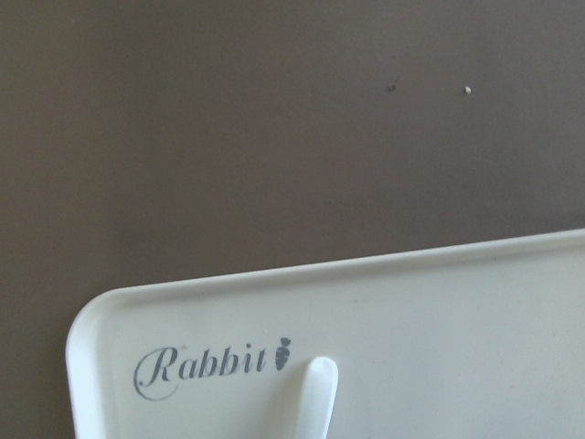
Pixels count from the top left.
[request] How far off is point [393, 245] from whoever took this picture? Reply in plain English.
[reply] From the look of it, point [393, 245] is 217mm from the camera.
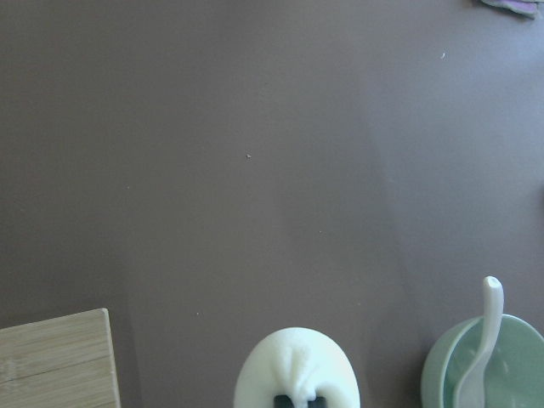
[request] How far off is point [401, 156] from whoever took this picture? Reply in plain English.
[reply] From the look of it, point [401, 156] is 415mm from the camera.
